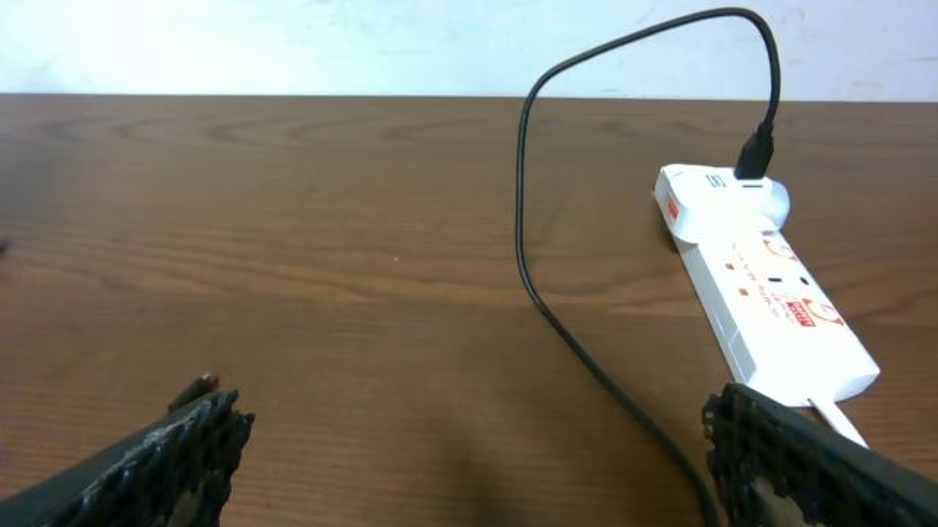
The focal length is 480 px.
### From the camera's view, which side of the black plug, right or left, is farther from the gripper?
right

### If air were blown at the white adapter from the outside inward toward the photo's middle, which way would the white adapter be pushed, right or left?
left

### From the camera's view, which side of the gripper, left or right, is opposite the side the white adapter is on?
left

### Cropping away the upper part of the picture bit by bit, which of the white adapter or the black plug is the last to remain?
the white adapter

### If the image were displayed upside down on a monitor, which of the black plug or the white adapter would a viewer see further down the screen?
the black plug

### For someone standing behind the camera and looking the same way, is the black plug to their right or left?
right

